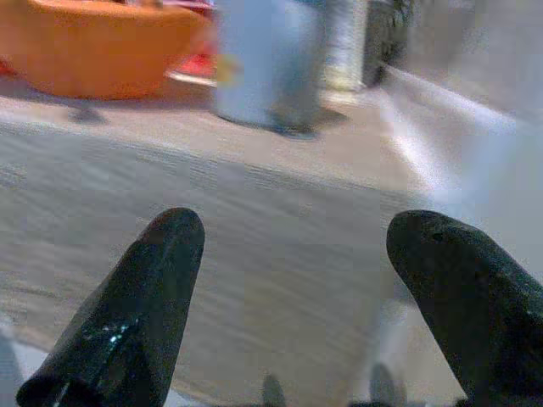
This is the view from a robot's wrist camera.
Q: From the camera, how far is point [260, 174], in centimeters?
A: 13.8 cm
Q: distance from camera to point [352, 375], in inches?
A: 6.5 in
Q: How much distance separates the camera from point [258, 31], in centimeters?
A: 17.8 cm
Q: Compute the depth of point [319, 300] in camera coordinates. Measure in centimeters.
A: 15.1 cm
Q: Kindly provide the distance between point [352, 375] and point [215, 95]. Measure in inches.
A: 6.9 in
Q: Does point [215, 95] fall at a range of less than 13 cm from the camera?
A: Nope
